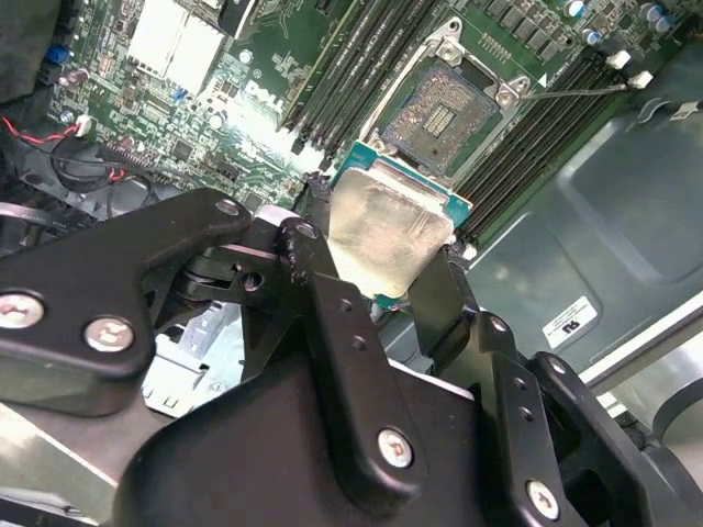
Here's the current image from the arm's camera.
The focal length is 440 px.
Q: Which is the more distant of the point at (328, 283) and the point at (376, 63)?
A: the point at (376, 63)
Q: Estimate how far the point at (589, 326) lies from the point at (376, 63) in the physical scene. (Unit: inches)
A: 7.5in
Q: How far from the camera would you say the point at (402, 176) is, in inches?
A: 5.5in
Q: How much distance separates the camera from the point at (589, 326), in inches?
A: 8.7in
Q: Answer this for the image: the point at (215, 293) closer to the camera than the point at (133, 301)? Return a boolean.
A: false
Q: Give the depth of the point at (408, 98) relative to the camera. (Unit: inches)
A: 10.7in
